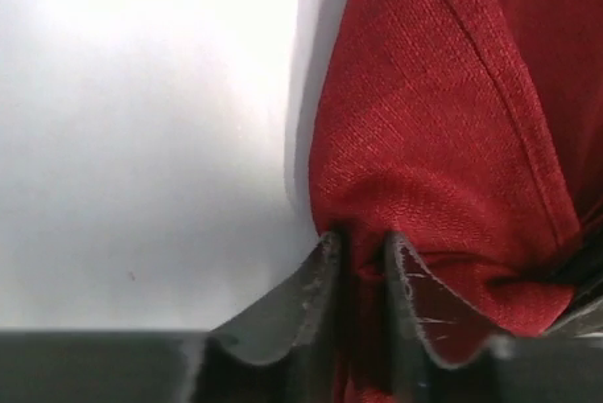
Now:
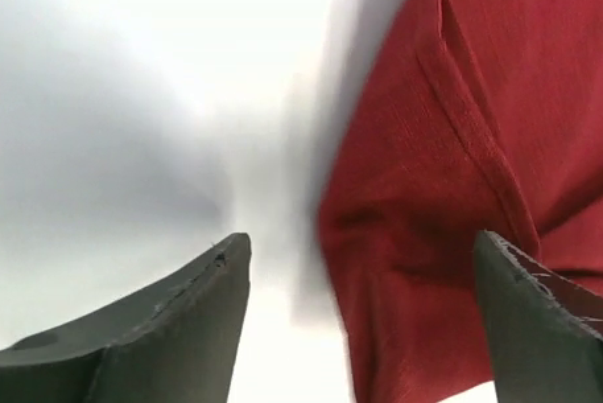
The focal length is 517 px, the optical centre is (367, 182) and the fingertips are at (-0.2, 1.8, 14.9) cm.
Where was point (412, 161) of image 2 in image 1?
[419, 79]
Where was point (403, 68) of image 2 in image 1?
out of view
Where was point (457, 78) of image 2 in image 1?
out of view
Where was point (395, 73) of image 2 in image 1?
out of view
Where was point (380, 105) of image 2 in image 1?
[375, 13]
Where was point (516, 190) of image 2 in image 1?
[542, 127]
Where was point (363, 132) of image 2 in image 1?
[357, 50]
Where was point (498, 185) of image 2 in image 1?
[521, 117]
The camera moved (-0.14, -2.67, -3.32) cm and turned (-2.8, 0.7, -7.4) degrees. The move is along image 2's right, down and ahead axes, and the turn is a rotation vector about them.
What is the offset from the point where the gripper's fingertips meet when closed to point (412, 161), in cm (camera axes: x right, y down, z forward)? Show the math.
In image 1: (419, 79)
Lens distortion: small
Without the rotation = (419, 79) rotated by (2.8, -0.7, 7.4) degrees = (428, 60)
Disparity in y = 60 - 161 = -101 px
Pixels from centre = 60 - 182 = -122 px
Depth = (focal length * move down - pixels from centre * move ahead) / disparity = (517 * (-2.67) - (-122) * (-3.32)) / (-101) = (-1380.39 - 405.04) / (-101) = -1785.43 / (-101) = 17.7 cm
Right of the camera = (x - centre x) * depth / focal length = (412 - 367) * 17.7 / 517 = 1.5 cm
Down from the camera = (y - centre y) * depth / focal length = (161 - 182) * 17.7 / 517 = -0.7 cm
Offset = (right, down, depth) - fingertips = (1.5, -0.7, 17.7) - (-0.2, 1.8, 14.9) = (1.7, -2.5, 2.8) cm
Between the fingers? no
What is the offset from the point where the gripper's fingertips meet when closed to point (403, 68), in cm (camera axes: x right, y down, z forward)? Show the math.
In image 1: out of view, so can't triangulate
Depth by eye: about 17.0 cm
Right of the camera = (x - centre x) * depth / focal length = (403 - 367) * 17.0 / 517 = 1.2 cm
Down from the camera = (y - centre y) * depth / focal length = (68 - 182) * 17.0 / 517 = -3.7 cm
Offset = (right, down, depth) - fingertips = (1.2, -3.7, 17.0) - (-0.2, 1.8, 14.9) = (1.4, -5.5, 2.1) cm
Between the fingers? no
